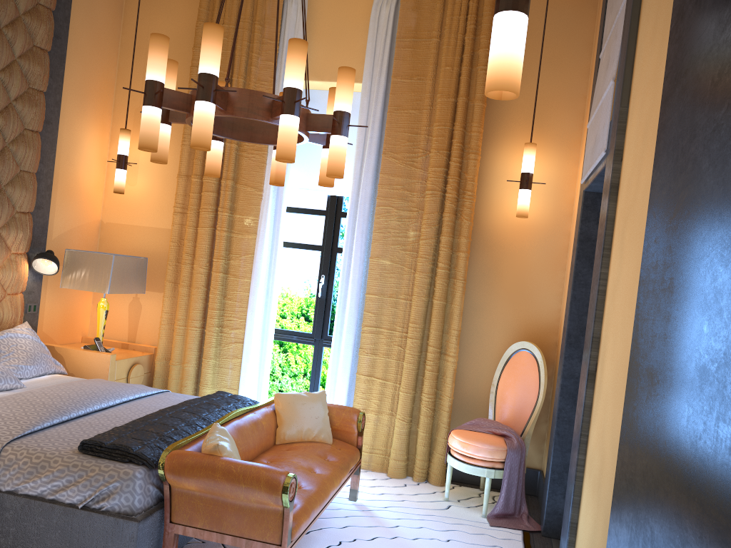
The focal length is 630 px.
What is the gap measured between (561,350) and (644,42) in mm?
2020

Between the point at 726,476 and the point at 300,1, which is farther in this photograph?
the point at 300,1

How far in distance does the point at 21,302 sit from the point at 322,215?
237cm

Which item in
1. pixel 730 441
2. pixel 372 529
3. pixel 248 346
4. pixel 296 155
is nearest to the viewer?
pixel 730 441

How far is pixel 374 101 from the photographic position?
486cm

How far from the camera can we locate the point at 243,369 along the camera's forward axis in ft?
16.5

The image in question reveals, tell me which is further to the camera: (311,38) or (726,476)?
(311,38)

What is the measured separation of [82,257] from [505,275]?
126 inches

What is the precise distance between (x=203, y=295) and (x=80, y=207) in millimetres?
1282

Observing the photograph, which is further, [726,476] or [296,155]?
[296,155]

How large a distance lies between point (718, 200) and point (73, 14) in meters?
5.30

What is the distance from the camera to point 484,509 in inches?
162

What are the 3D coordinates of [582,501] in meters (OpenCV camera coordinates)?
(0.97, 0.96, 2.84)

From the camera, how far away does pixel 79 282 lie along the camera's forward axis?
4.75 meters

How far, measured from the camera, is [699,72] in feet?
3.00

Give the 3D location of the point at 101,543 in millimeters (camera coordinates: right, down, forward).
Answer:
(-1133, 1101, 2719)

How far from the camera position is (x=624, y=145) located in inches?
111

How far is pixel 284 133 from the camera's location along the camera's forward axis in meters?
2.76

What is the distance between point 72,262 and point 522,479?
3.61m

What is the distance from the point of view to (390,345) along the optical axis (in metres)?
4.83

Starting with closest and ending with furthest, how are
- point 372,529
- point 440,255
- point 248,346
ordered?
point 372,529 → point 440,255 → point 248,346

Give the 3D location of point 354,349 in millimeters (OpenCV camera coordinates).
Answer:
(-86, 488, 4924)

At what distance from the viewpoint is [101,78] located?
5.29m
